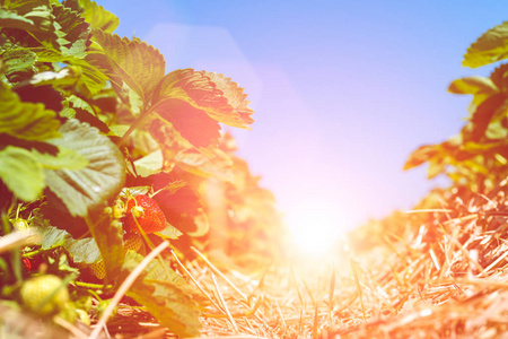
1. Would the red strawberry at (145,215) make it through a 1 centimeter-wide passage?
Nope.
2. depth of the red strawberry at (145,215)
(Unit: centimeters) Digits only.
31.3
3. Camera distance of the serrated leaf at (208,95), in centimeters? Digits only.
31.6
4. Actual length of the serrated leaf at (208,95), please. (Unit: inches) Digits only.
2.8
